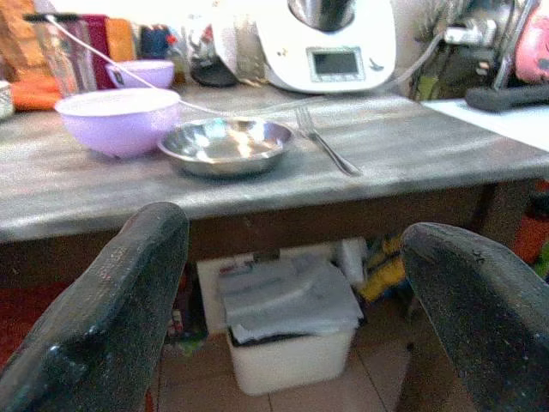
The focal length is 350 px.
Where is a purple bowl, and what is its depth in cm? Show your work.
Location: (121, 124)
Edge pixels: (66, 127), (179, 119)
Size in pixels = √((179 − 66)² + (127 − 119)²) = 113 px
Physical size ≈ 12.6 cm
Depth = focal length × physical size / size in pixels = 350 × 12.6 / 113 = 39.0 cm
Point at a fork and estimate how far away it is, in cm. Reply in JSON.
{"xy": [307, 129], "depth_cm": 52.2}
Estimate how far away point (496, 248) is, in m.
0.074
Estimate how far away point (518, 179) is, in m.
0.405
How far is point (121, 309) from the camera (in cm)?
6.0
